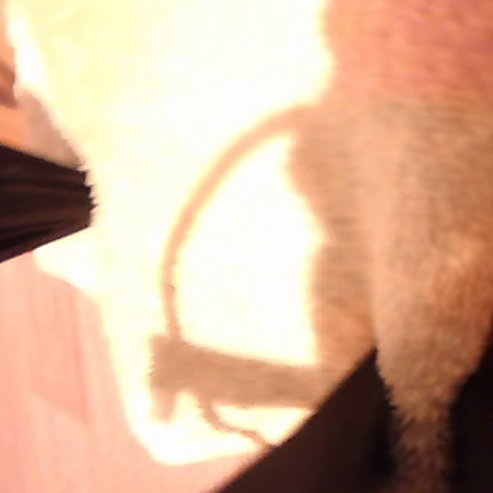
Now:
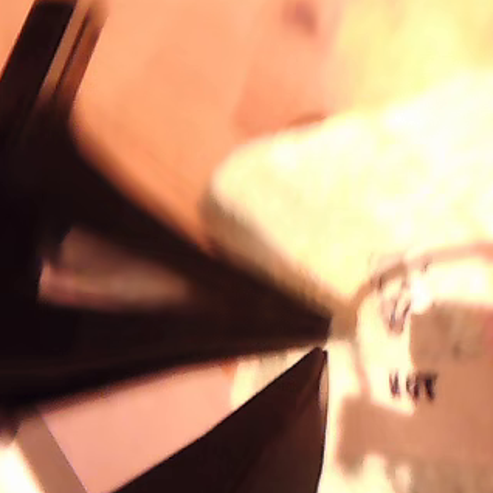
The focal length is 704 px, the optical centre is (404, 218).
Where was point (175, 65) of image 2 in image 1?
out of view
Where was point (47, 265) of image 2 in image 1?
out of view
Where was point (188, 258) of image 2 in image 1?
moved
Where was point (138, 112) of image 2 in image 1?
out of view
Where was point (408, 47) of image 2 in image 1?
out of view
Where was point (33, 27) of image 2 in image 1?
out of view
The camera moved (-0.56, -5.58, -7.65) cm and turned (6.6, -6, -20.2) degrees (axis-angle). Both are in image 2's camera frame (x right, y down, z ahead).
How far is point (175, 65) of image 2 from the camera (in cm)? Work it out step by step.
Same point in image 1: out of view, so can't triangulate
Estimated depth: about 32.0 cm
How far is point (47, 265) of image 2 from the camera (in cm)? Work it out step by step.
Same point in image 1: out of view, so can't triangulate
Estimated depth: about 16.8 cm
